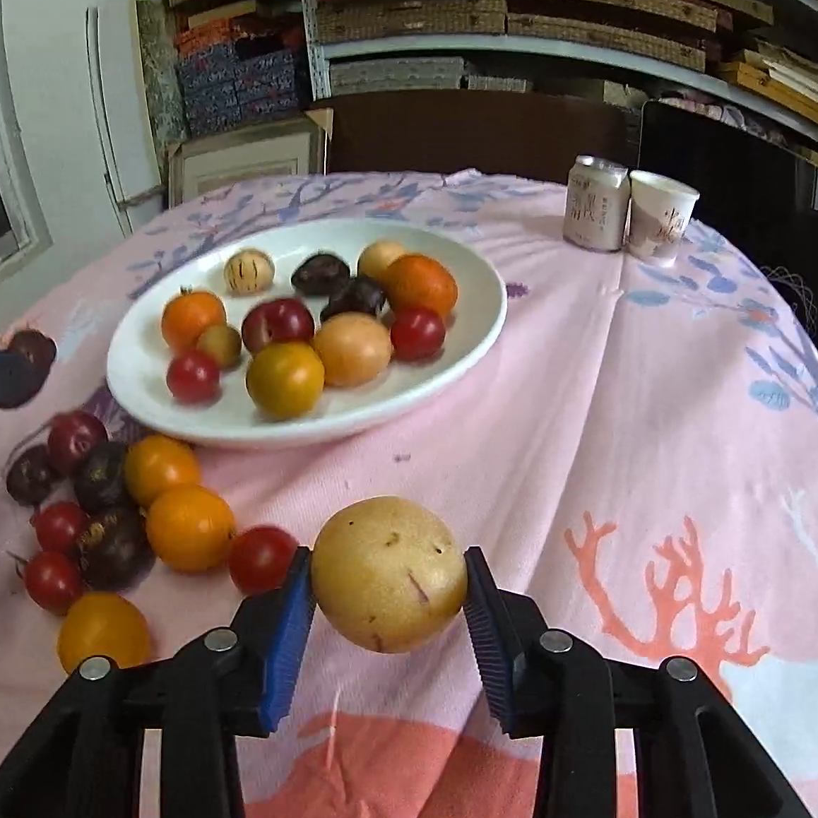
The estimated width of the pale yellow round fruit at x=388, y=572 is 0.040 m.
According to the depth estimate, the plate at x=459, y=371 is 0.194 m from the camera.
